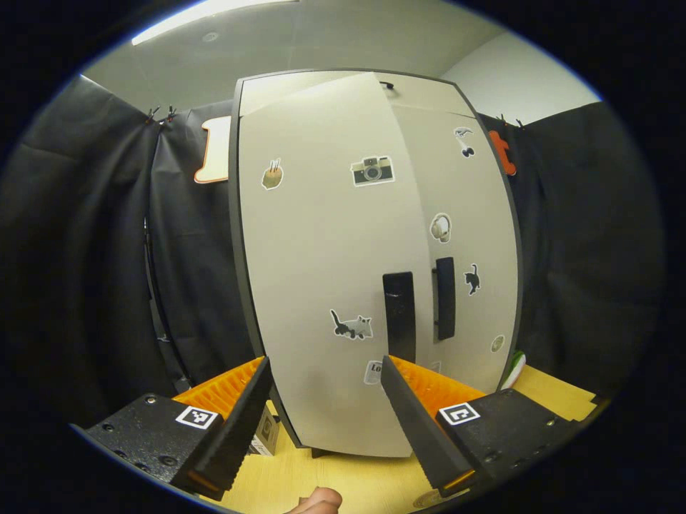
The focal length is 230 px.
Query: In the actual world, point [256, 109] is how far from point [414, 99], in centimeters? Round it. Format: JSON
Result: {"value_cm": 31}
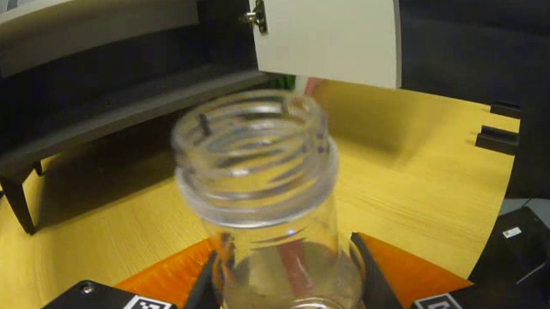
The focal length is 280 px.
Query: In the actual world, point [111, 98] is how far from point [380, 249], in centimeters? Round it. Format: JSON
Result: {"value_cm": 52}
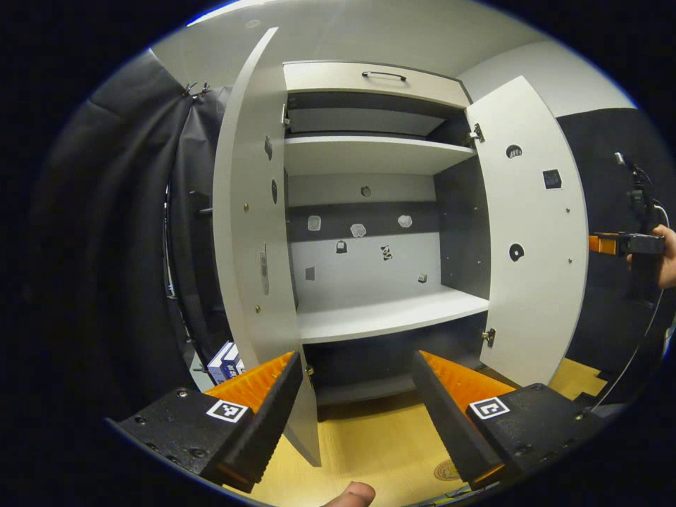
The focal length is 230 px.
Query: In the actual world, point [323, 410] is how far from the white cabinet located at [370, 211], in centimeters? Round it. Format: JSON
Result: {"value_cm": 72}
